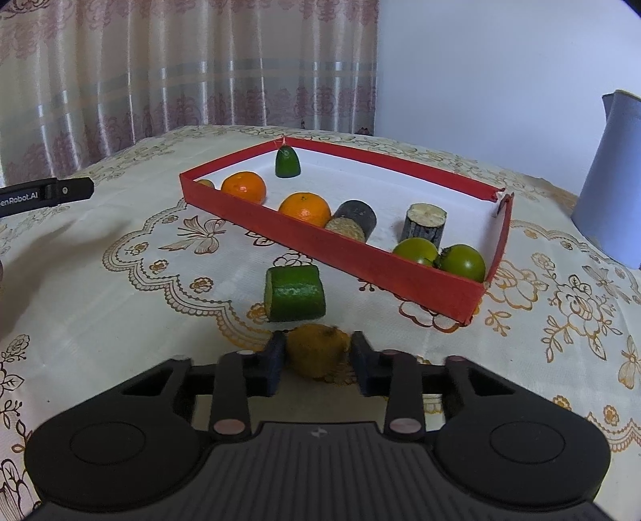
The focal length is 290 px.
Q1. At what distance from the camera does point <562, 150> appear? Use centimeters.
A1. 65.7 cm

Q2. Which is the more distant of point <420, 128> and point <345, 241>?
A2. point <420, 128>

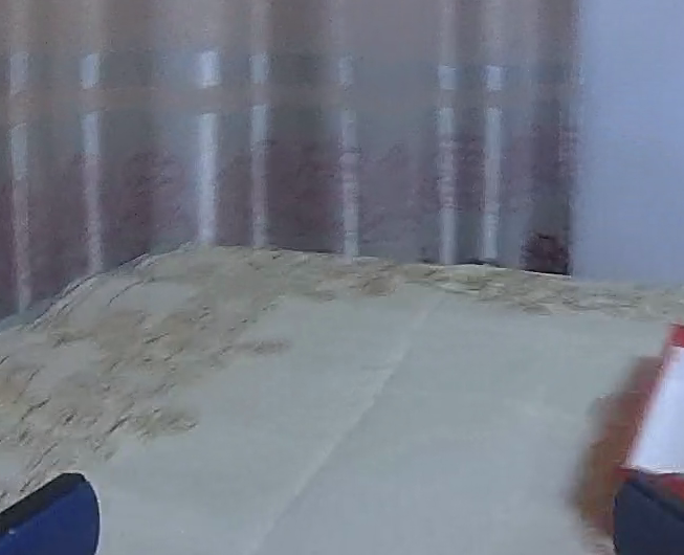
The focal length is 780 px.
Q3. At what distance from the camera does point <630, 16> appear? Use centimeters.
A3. 119.9 cm

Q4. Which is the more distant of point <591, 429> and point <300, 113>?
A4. point <300, 113>

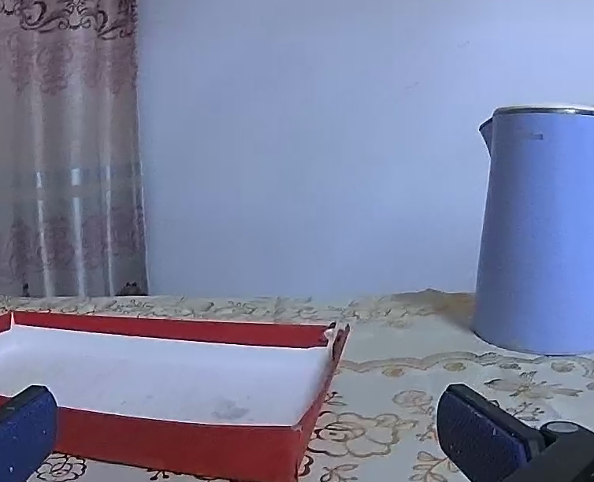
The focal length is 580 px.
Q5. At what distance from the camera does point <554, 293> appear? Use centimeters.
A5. 50.9 cm

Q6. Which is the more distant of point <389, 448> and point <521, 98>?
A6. point <521, 98>

